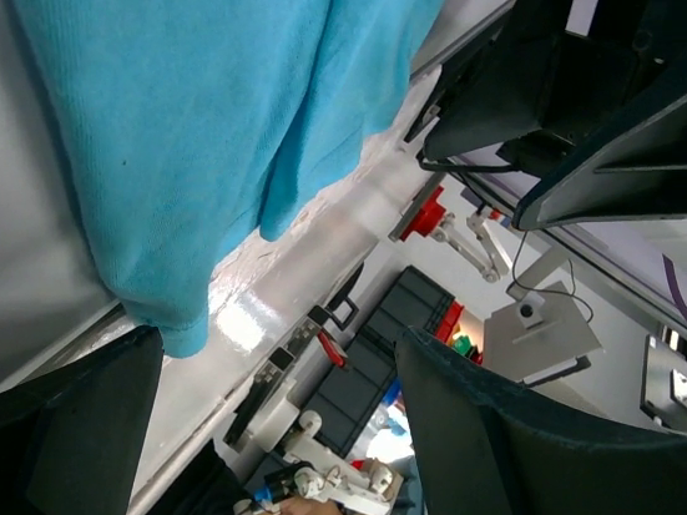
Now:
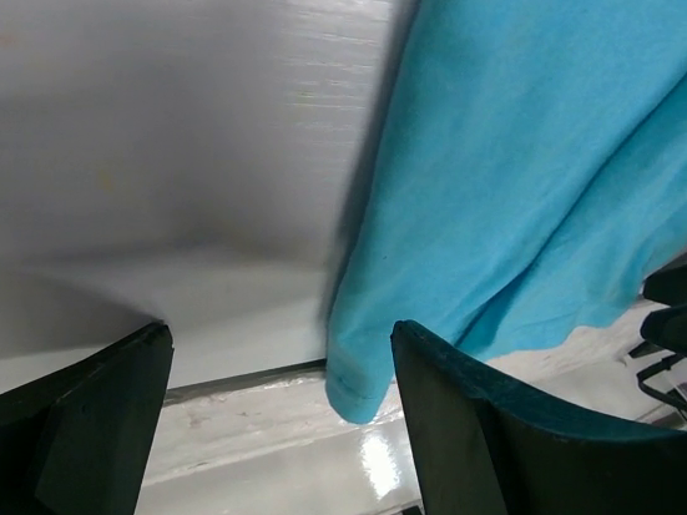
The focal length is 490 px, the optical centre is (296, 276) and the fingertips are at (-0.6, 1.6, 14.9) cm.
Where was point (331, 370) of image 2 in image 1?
[133, 316]
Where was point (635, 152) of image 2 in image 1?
out of view
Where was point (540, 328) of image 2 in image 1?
[335, 157]
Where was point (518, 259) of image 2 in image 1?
[291, 92]
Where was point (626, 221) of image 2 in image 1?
[388, 4]
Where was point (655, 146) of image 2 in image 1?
out of view
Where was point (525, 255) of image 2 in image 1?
[297, 83]
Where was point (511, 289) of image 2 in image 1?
[296, 131]
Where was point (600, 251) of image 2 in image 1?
[369, 51]
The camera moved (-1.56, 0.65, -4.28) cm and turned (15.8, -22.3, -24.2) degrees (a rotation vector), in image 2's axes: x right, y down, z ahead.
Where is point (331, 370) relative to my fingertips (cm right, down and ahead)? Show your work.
Same point in image 1: (133, 316)
Lens distortion: small
Without the rotation = (133, 316) rotated by (-15.8, 22.3, 24.2) degrees = (292, 418)
Shift in y = 418 − 370 = 48 px
Pixels from centre = 418 − 276 = 142 px
Depth = (focal length × move down − pixels from centre × move ahead) ÷ shift = (490 × 0.65 − 142 × (-4.28)) ÷ 48 = (318.5 − (-607.76)) ÷ 48 = 926.26 ÷ 48 = 19.3 cm
Right of the camera = (x − centre x) × depth ÷ focal length = (331 − 296) × 19.3 ÷ 490 = 1.4 cm
Down from the camera = (y − centre y) × depth ÷ focal length = (370 − 276) × 19.3 ÷ 490 = 3.7 cm
From the fingertips = (right, down, depth) − fingertips = (1.4, 3.7, 19.3) − (-0.6, 1.6, 14.9) = (2.0, 2.1, 4.4) cm
Between the fingers? no
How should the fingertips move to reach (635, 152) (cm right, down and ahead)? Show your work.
Same point in image 1: out of view, so can't triangulate
Depth ≈ 14.8 cm
Right of the camera ≈ 10.4 cm
Down from the camera ≈ -3.8 cm
From the fingertips = (right, down, depth) − fingertips = (10.4, -3.8, 14.8) − (-0.6, 1.6, 14.9) = (11.0, -5.4, -0.1) cm
Between the fingers? no
